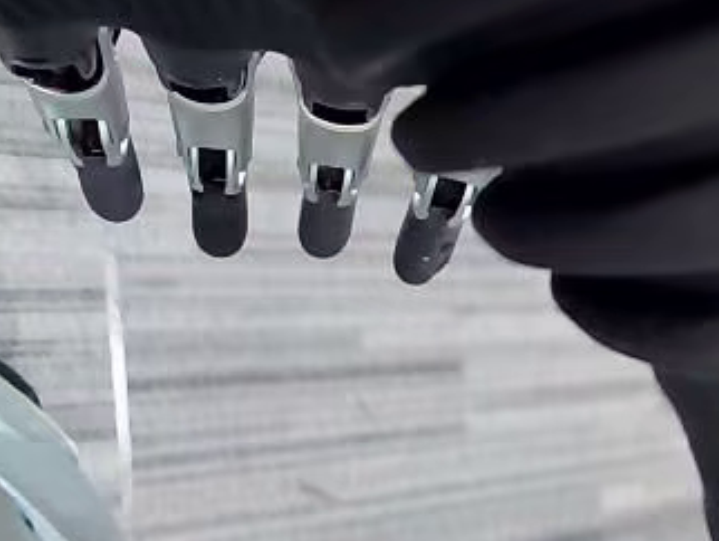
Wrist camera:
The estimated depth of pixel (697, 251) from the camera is 6.2 centimeters.
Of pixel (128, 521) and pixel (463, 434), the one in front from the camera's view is pixel (128, 521).
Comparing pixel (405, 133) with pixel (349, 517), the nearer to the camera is pixel (405, 133).
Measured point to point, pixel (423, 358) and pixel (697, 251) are 66.7 centimeters apart.
